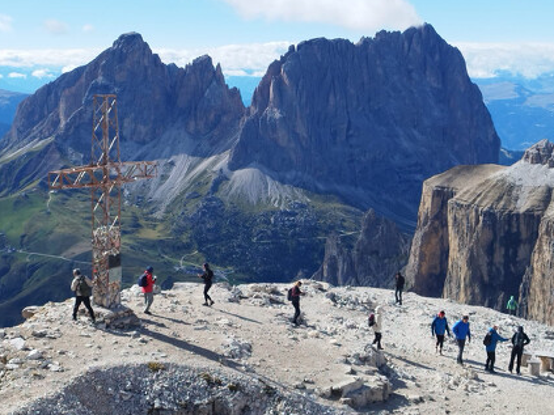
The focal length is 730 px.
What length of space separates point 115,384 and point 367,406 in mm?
12337

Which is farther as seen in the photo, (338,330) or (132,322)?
(338,330)

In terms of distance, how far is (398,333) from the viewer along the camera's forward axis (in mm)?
54359

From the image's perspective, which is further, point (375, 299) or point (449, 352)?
point (375, 299)

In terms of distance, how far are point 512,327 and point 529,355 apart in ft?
39.7

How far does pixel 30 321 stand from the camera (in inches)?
1588

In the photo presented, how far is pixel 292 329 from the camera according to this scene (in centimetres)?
4597

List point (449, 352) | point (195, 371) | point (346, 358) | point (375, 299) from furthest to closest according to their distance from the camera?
1. point (375, 299)
2. point (449, 352)
3. point (346, 358)
4. point (195, 371)

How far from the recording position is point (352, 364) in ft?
130

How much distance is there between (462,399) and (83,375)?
1964 centimetres

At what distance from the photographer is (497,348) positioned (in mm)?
51144

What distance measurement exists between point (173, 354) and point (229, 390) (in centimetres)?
428

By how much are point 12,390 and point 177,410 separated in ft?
23.3

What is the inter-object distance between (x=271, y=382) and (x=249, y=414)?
236 centimetres

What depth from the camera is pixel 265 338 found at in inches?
1658

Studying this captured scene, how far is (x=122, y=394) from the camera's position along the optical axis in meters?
31.9

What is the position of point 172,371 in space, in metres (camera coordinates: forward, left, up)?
(33.69, 4.87, -7.61)

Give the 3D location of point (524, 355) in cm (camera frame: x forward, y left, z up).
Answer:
(4719, -1573, -943)

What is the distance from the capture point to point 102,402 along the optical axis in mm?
31192

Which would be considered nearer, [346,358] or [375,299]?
[346,358]

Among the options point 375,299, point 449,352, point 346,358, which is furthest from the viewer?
point 375,299

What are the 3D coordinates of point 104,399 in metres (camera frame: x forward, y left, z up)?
(31.32, 7.50, -8.36)

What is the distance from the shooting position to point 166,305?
4690 cm
